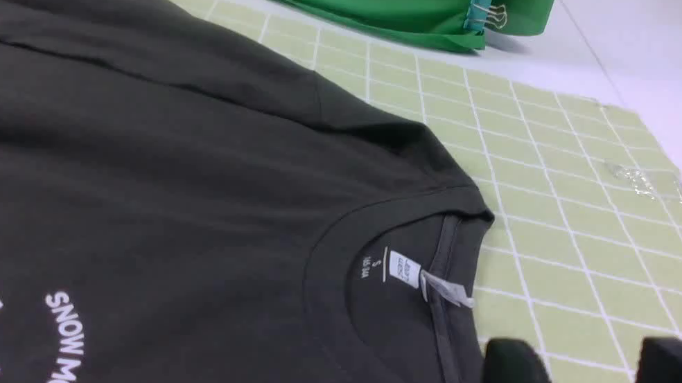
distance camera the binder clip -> Measured from the camera, the binder clip is 629 millimeters away.
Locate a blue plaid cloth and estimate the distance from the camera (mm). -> There isn't a blue plaid cloth in this view.
